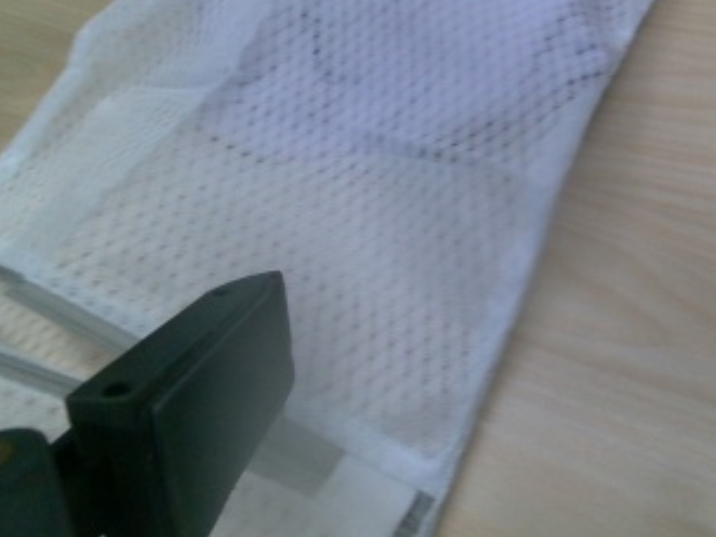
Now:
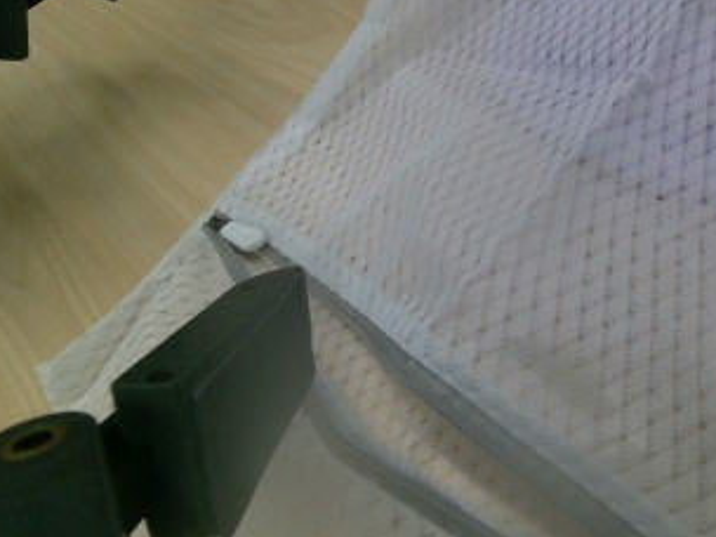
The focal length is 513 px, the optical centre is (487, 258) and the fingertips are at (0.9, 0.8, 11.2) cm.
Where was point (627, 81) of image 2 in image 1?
[222, 77]
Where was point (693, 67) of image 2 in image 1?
[275, 66]
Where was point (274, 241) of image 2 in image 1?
out of view
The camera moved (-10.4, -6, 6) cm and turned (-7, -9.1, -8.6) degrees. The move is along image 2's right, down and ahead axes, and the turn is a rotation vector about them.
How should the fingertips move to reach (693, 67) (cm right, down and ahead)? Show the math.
Match in image 1: (275, 66)
Lens distortion: small
With the camera's turn undone = (275, 66) rotated by (7, 9.1, 8.6) degrees = (391, -22)
Disparity in x = 391 - 693 = -302 px
Pixels from centre = 391 - 487 = -96 px
Depth = (focal length * move right - pixels from centre * move ahead) / disparity = (513 * (-10.4) - (-96) * 6) / (-302) = (-5335.2 - (-576)) / (-302) = -4759.2 / (-302) = 15.8 cm
Right of the camera = (x - centre x) * depth / focal length = (693 - 487) * 15.8 / 513 = 6.3 cm
Down from the camera = (y - centre y) * depth / focal length = (67 - 258) * 15.8 / 513 = -5.9 cm
Offset = (right, down, depth) - fingertips = (6.3, -5.9, 15.8) - (0.9, 0.8, 11.2) = (5.4, -6.7, 4.6) cm
If I closed now, would that point be between the fingertips? no
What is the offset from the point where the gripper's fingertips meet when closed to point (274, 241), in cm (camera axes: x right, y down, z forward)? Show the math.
Match in image 1: out of view, so can't triangulate
Estimated depth: about 19.7 cm
Right of the camera = (x - centre x) * depth / focal length = (274 - 487) * 19.7 / 513 = -8.2 cm
Down from the camera = (y - centre y) * depth / focal length = (241 - 258) * 19.7 / 513 = -0.7 cm
Offset = (right, down, depth) - fingertips = (-8.2, -0.7, 19.7) - (0.9, 0.8, 11.2) = (-9.1, -1.5, 8.5) cm
If I closed now, would that point be between the fingertips? no
